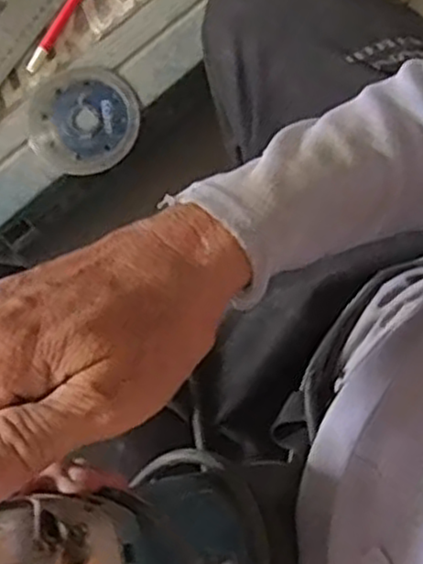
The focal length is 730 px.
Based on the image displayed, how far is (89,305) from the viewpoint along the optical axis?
9.78 inches

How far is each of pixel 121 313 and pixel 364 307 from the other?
0.255m

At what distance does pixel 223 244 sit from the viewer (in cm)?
26.7

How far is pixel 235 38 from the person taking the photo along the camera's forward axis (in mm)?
568

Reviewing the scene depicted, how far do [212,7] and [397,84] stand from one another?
1.102 ft

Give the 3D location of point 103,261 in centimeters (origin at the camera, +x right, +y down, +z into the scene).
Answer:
(-3.9, -0.8, 26.5)

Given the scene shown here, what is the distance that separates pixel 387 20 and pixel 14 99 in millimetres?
333

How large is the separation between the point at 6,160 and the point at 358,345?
1.192 feet

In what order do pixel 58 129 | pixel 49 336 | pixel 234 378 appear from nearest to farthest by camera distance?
1. pixel 49 336
2. pixel 234 378
3. pixel 58 129

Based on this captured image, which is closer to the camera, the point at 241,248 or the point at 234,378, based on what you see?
the point at 241,248

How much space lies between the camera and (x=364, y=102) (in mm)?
317

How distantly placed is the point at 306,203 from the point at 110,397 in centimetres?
10.3

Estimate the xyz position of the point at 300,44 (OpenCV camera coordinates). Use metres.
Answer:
(0.064, -0.170, 0.519)

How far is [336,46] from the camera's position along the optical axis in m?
0.518

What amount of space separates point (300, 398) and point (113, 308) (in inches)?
8.35

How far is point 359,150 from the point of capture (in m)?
0.292

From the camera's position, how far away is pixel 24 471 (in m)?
0.237

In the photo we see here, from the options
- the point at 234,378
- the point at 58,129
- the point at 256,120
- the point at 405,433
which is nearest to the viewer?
the point at 405,433

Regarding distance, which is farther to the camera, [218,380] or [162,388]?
[218,380]

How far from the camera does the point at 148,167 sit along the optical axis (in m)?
0.770

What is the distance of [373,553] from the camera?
0.299m

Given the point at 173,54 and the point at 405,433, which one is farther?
the point at 173,54

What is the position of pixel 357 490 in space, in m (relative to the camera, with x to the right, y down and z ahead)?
(0.061, 0.088, 0.320)
